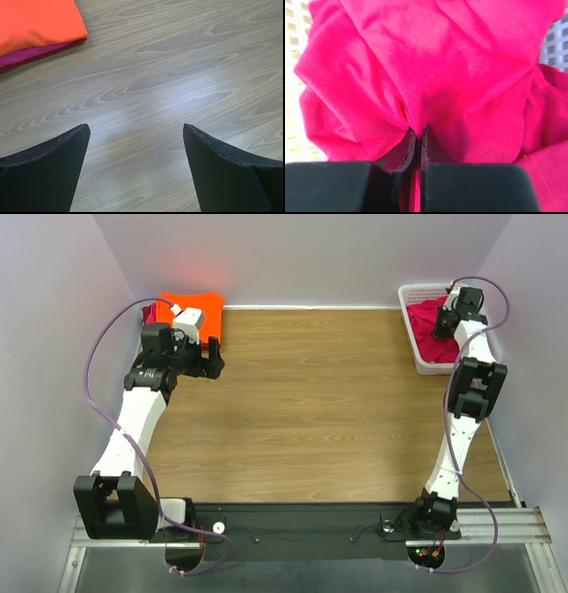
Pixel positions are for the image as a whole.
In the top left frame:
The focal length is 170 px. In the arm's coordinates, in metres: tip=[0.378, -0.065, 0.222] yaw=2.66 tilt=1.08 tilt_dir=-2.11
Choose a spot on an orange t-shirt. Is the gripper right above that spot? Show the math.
Orange t-shirt: pixel (35, 21)
Where the gripper would land: (130, 135)
Gap right in the picture ~ -0.159 m
Gap up in the picture ~ 0.182 m
Picture right, in the arm's axes = (cos(yaw), sin(yaw)) = (cos(2.66), sin(2.66)) = (-0.886, 0.463)
Picture up, in the arm's axes = (-sin(yaw), cos(yaw)) = (-0.463, -0.886)
Move = gap right * picture right + gap up * picture up = -0.159 * (-0.886, 0.463) + 0.182 * (-0.463, -0.886) = (0.057, -0.235) m
Target = tip + move = (0.378, -0.065) + (0.057, -0.235) = (0.435, -0.300) m
Length of the move = sqrt(0.057**2 + (-0.235)**2) = 0.242 m
Lined up (within 0.02 m)? 0.242 >= 0.02, so no
